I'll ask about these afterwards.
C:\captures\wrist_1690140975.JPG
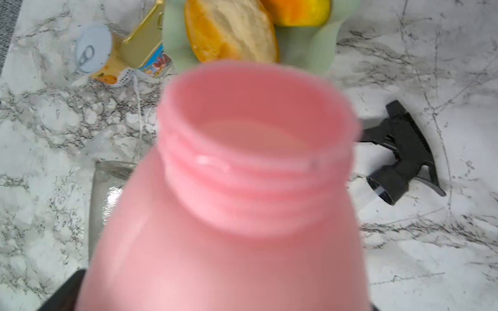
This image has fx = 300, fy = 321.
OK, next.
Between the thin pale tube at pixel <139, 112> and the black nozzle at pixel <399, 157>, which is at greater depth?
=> The thin pale tube is more distant.
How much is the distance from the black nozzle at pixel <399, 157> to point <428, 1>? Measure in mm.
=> They're about 164 millimetres apart.
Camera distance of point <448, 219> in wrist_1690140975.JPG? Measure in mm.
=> The camera is 317 millimetres from point <448, 219> in wrist_1690140975.JPG.
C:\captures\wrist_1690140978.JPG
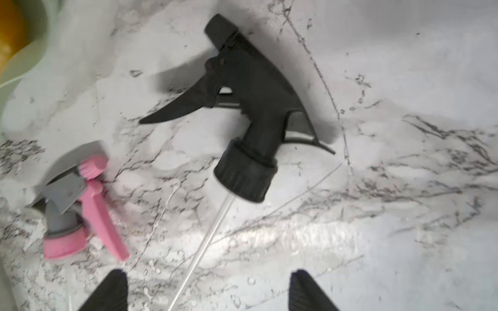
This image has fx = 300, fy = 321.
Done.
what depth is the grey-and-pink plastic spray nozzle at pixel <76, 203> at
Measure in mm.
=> 211 millimetres, roughly.
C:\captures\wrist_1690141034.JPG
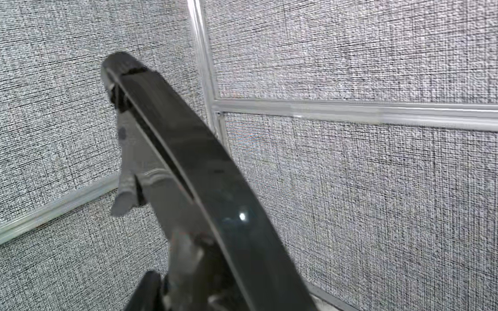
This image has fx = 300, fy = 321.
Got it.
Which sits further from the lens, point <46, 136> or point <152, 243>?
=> Point <152, 243> is further.
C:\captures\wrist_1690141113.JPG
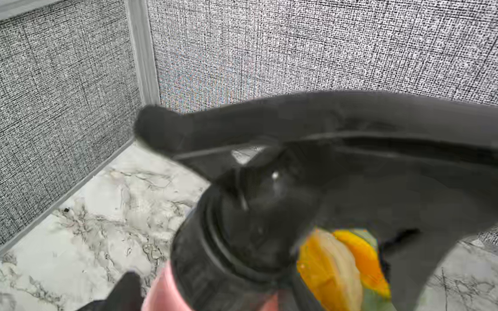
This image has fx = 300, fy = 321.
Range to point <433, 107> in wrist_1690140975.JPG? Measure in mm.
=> The depth is 329 millimetres.
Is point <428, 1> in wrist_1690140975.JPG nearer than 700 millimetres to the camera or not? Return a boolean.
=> True
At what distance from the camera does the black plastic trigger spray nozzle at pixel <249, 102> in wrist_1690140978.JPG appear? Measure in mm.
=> The depth is 154 millimetres.
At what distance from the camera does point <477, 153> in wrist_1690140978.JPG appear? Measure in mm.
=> Looks like 155 millimetres.
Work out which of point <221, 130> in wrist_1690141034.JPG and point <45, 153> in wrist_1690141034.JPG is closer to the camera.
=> Point <45, 153> in wrist_1690141034.JPG is closer.
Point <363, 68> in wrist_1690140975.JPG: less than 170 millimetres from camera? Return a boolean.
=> False
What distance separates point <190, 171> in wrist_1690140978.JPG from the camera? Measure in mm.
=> Looks like 193 millimetres.
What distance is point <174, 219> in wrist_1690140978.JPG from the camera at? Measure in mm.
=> Point <174, 219> in wrist_1690140978.JPG sits about 210 millimetres away.
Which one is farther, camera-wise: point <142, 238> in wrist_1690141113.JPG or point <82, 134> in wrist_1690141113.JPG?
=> Point <82, 134> in wrist_1690141113.JPG is deeper.
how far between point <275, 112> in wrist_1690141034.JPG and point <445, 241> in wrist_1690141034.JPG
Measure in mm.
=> I'd say 404 millimetres.
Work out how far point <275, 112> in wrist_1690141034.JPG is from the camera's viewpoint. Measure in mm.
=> It's 755 millimetres away.
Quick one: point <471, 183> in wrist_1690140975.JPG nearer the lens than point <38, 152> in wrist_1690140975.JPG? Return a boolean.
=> True
